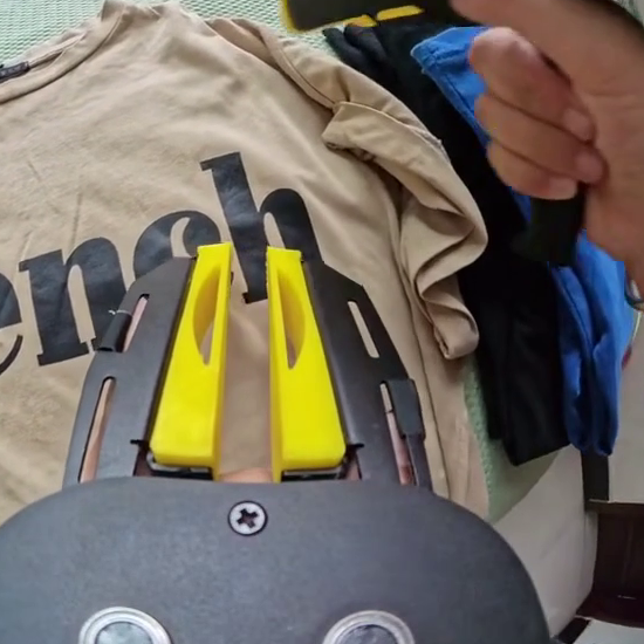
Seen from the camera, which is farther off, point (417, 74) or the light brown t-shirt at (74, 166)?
point (417, 74)
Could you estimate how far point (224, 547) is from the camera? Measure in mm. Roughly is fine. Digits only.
48
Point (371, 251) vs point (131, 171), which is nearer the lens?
point (131, 171)
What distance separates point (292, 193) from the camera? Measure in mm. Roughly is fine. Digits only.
224
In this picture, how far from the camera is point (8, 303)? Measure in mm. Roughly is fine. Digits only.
146
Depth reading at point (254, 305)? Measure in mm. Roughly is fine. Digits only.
211
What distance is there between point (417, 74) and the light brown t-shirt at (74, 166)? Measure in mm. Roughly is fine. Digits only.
272
